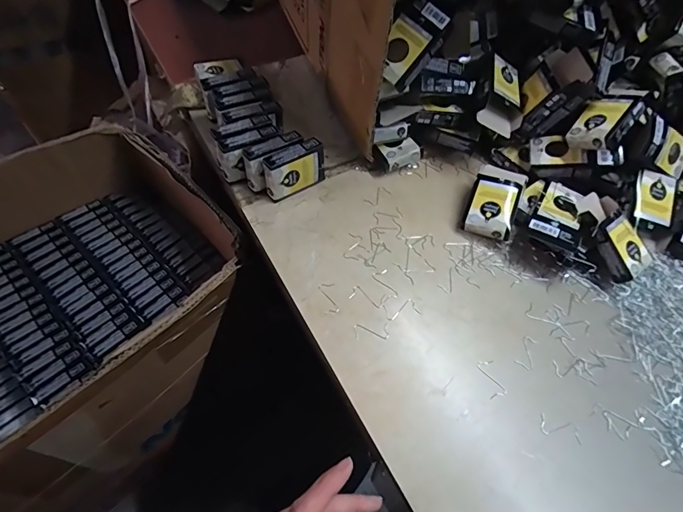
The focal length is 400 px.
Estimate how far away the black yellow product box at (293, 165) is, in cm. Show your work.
Edges: (265, 181), (323, 154)
Actual size: about 7.8 cm
Size in pixels = sqrt((323 - 265)^2 + (181 - 154)^2) = 64 px
Distance = focal length * actual size / size in pixels = 400 * 7.8 / 64 = 48.8 cm
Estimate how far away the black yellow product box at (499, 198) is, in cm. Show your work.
Edges: (503, 169), (482, 236)
Actual size: about 8.6 cm
Size in pixels = sqrt((503 - 482)^2 + (236 - 169)^2) = 70 px
Distance = focal length * actual size / size in pixels = 400 * 8.6 / 70 = 49.1 cm
